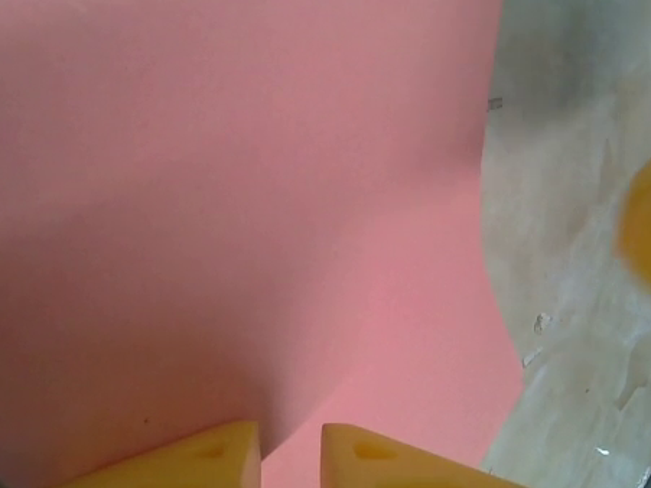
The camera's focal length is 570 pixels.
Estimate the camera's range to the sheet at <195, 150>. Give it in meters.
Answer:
0.078 meters
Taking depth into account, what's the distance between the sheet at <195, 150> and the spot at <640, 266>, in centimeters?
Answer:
6.0 centimeters
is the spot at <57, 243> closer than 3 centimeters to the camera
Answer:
no
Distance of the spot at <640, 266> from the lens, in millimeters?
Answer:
75 millimeters
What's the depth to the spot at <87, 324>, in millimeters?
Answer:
71 millimeters
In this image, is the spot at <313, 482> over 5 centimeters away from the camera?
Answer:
yes
